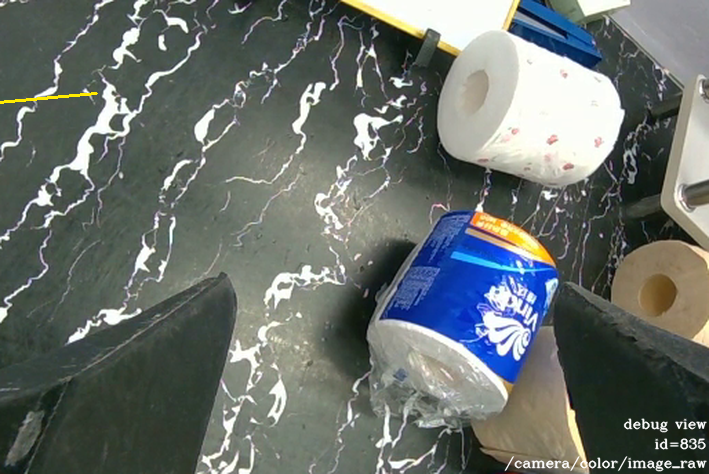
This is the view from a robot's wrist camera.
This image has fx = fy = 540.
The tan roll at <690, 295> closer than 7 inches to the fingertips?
nope
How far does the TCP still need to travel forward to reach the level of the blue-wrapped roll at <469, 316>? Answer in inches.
The gripper's remaining advance to be level with the blue-wrapped roll at <469, 316> is 3.6 inches.
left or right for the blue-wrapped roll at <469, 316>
To reach the blue-wrapped roll at <469, 316>, the hand has to go right.
